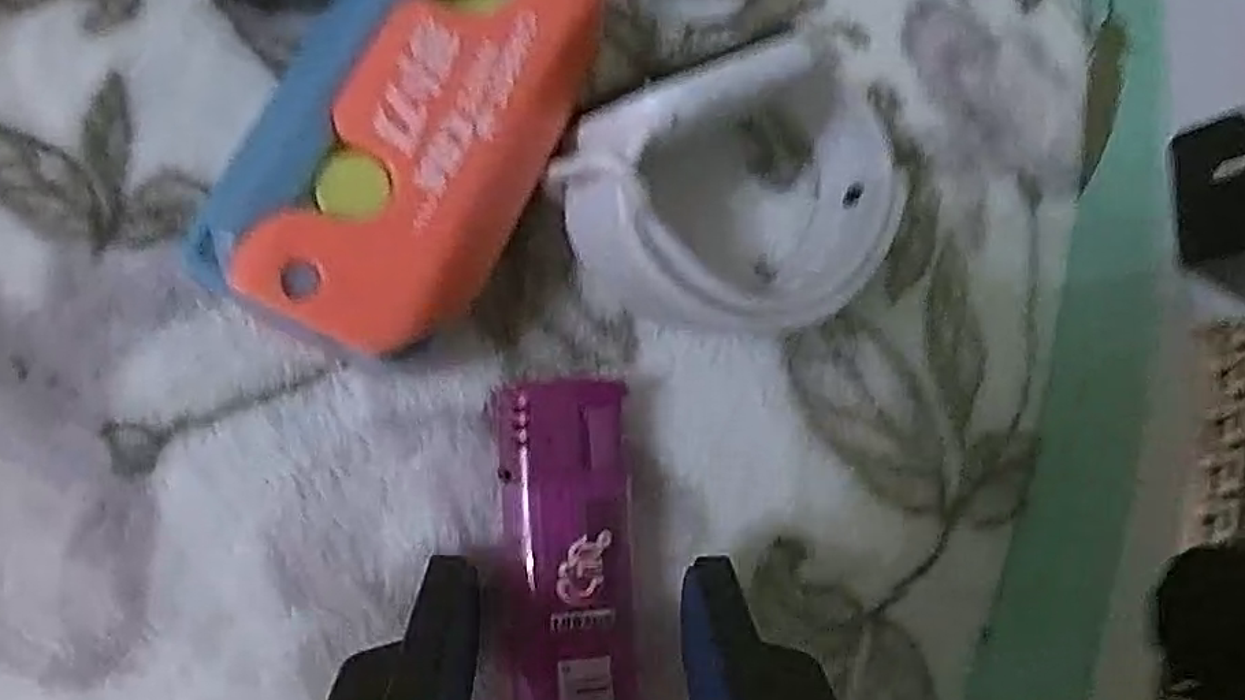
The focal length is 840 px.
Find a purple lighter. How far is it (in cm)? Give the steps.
Pixel: (573, 633)
Opposite edges: (518, 634), (630, 627)
Apparent size = √((630 − 518)² + (634 − 627)²) = 112 px
Real size ≈ 1.7 cm
Distance = focal length × real size / apparent size = 840 × 1.7 / 112 = 12.8 cm
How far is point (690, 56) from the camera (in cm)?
15.1
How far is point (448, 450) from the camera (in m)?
0.129
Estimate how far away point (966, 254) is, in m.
0.164
